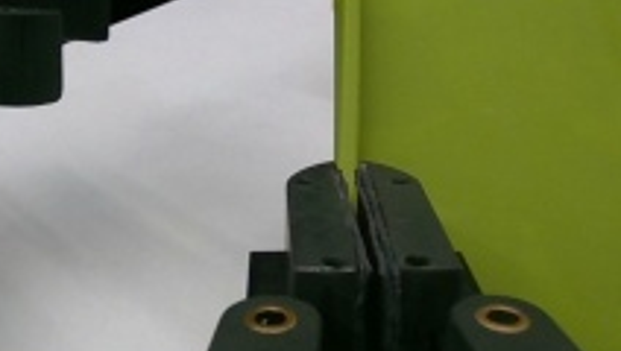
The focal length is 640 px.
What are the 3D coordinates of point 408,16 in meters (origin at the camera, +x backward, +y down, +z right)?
(-0.180, -0.045, 0.027)

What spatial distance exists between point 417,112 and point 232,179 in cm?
14.6

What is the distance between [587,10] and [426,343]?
0.500ft

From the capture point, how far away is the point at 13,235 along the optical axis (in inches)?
10.97

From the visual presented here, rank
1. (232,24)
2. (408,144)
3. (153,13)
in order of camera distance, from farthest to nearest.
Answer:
(153,13) > (232,24) > (408,144)

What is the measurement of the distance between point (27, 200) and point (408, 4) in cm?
21.1

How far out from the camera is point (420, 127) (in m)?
0.156

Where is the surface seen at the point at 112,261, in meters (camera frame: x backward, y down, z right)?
(-0.252, 0.035, -0.079)

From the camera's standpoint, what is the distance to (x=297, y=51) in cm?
40.6

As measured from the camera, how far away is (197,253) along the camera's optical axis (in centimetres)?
24.9

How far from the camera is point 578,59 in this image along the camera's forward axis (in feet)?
0.586

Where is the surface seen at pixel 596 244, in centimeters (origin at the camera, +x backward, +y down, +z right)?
(-13.4, 1.4, 5.9)

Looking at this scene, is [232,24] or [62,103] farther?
[232,24]

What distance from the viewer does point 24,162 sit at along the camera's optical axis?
0.335 metres

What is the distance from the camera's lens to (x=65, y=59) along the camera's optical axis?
462 millimetres

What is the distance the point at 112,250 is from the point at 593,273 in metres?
0.190

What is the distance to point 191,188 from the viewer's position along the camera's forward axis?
28.9cm

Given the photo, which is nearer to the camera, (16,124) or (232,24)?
(16,124)

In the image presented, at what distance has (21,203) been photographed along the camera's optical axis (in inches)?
11.81

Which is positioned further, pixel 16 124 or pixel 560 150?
pixel 16 124

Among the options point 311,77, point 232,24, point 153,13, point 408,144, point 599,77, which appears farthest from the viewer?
point 153,13

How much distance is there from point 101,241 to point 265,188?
0.240ft

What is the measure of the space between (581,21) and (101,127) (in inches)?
10.26
